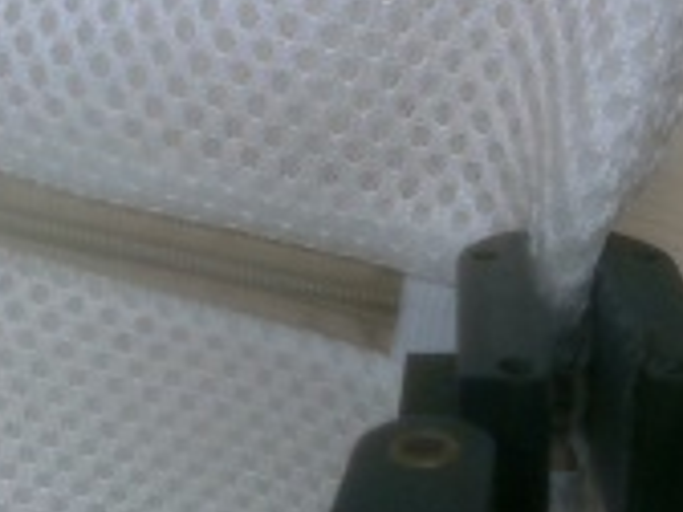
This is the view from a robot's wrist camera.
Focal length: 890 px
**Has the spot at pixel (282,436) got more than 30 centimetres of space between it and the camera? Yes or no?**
no

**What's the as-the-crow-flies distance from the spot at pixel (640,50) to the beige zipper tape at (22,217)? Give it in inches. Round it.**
4 inches

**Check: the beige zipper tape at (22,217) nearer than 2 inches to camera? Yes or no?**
no

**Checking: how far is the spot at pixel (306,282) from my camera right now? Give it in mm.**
133 millimetres

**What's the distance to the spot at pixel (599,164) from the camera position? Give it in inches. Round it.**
4 inches

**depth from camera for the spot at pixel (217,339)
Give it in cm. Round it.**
13 centimetres

